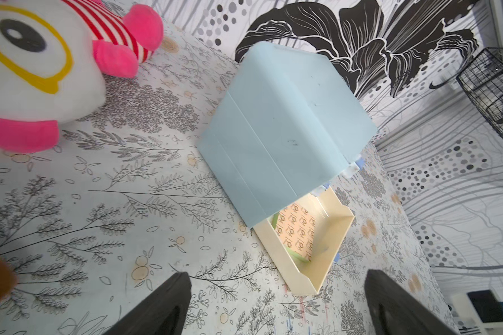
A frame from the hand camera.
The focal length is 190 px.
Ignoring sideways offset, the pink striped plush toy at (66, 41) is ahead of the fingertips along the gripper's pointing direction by 12.8 centimeters.
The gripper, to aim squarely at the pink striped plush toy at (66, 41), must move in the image up.
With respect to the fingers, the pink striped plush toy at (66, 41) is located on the left.
